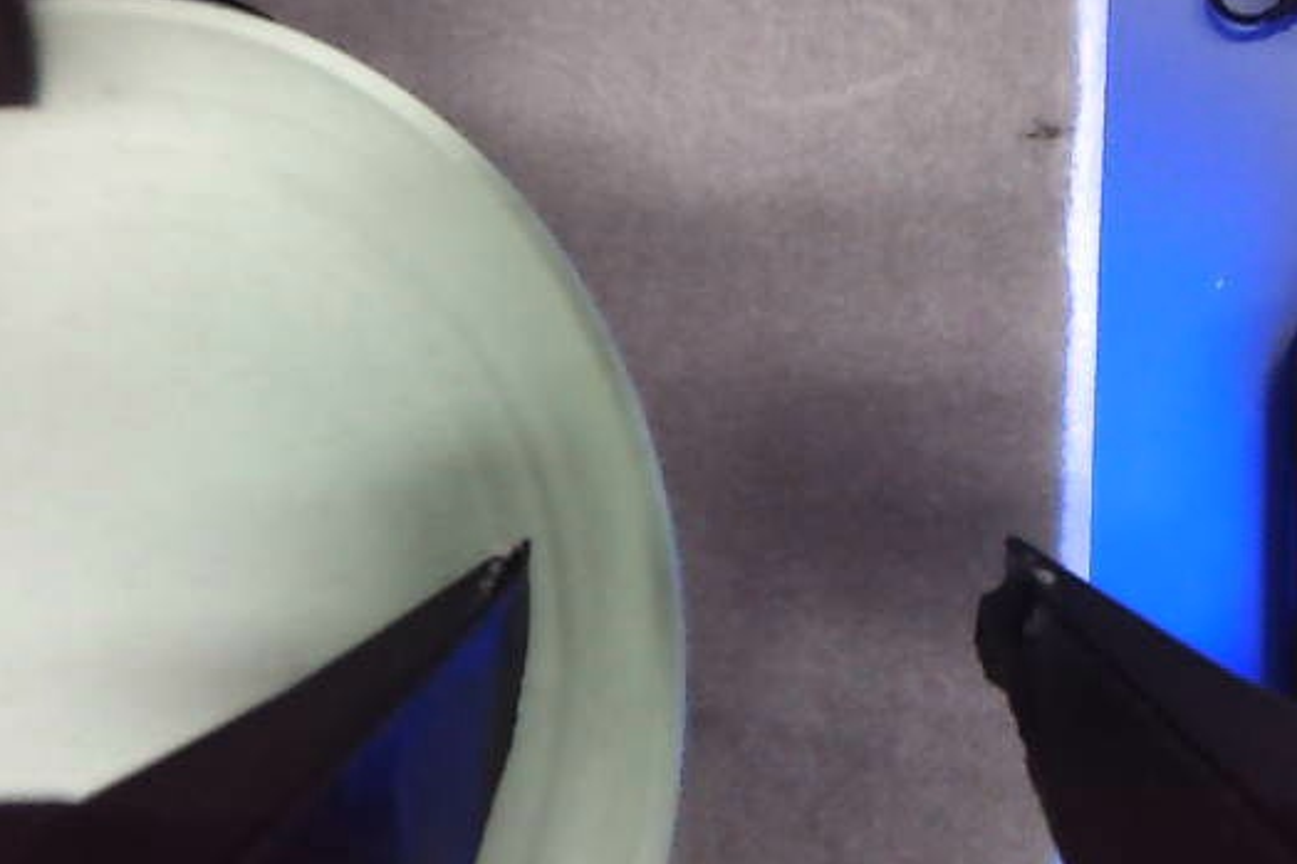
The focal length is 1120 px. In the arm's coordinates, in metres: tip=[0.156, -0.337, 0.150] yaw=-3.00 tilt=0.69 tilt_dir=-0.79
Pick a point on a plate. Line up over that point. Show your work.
Plate: pixel (201, 380)
Spot straight below the gripper: (1042, 566)
Error right in the picture ≈ -0.076 m
Error up in the picture ≈ 0.027 m
Picture right, in the arm's axes = (cos(yaw), sin(yaw)) = (cos(-3.00), sin(-3.00)) = (-0.990, -0.141)
Picture up, in the arm's axes = (-sin(yaw), cos(yaw)) = (0.141, -0.990)
Move = error right × picture right + error up × picture up = -0.076 × (-0.990, -0.141) + 0.027 × (0.141, -0.990) = (0.079, -0.016) m
Goal = tip + move = (0.156, -0.337) + (0.079, -0.016) = (0.235, -0.353) m
Distance to move = √(0.079² + (-0.016)²) = 0.081 m
Lined up before the move (within 0.02 m)? 0.081 ≥ 0.02, so no
